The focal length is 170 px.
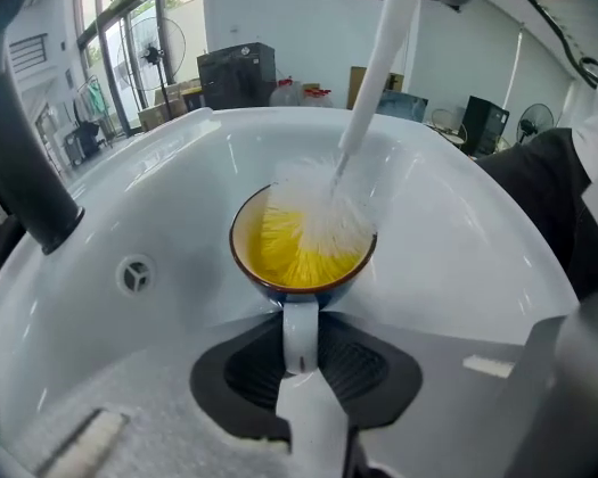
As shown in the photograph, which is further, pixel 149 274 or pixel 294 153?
pixel 294 153

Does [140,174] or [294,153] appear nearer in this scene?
[140,174]

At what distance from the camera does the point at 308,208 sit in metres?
0.105

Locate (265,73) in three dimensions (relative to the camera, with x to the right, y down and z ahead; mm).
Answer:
(-288, -1439, 1110)

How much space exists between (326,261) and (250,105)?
68.06 inches

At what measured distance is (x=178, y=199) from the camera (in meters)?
0.119

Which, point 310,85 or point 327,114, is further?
point 310,85

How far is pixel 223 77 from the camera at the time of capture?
1056 mm

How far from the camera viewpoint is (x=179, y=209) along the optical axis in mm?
118

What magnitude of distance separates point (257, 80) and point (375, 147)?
5.208 ft

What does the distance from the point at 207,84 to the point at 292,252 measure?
1884 millimetres

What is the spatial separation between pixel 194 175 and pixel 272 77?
1.833 m

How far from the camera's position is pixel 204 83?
108.2cm

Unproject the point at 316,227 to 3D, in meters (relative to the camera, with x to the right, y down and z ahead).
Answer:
(0.010, -0.007, 0.103)

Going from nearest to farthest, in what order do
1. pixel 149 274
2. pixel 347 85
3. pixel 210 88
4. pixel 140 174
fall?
pixel 149 274
pixel 140 174
pixel 210 88
pixel 347 85

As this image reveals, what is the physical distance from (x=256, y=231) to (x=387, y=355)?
94 millimetres

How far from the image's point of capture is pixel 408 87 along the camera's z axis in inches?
53.92

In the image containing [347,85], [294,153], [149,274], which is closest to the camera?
[149,274]

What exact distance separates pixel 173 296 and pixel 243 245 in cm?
6.3

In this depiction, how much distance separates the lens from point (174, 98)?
145.7 centimetres

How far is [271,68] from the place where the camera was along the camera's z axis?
1172 millimetres

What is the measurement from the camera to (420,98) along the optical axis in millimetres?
1109

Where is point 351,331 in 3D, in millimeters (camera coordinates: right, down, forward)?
(25, 45, 76)
